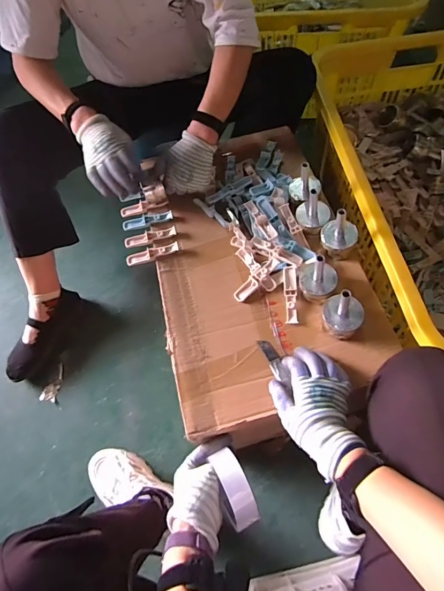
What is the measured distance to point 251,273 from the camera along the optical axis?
676 mm

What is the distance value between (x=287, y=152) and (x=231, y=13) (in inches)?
11.56

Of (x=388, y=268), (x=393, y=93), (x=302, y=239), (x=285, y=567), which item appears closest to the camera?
(x=388, y=268)

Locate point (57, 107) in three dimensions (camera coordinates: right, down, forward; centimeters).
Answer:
(-32.2, -36.8, 70.6)

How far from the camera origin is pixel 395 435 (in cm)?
49.9

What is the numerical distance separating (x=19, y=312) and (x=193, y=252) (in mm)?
604

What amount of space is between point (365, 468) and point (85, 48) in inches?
40.16

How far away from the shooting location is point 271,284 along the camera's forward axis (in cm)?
66.9

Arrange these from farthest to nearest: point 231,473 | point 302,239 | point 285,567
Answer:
point 285,567 → point 302,239 → point 231,473

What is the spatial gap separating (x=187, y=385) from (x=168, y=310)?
0.430 feet

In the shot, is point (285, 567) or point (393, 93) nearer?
point (285, 567)

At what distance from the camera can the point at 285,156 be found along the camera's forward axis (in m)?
0.818

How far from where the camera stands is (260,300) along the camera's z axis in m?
0.668

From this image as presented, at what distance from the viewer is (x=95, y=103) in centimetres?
97.1

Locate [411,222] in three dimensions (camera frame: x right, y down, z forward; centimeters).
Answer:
(44.4, -17.3, 87.8)

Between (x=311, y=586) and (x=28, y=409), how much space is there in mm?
689

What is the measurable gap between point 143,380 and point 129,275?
0.293 meters

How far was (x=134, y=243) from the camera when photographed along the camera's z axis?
0.721m

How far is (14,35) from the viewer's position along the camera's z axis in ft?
2.286

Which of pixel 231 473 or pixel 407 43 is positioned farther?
pixel 407 43

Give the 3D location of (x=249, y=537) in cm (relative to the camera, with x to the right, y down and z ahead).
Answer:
(5.4, 46.6, 81.0)

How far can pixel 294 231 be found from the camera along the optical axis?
27.02 inches

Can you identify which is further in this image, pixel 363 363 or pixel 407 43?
pixel 407 43
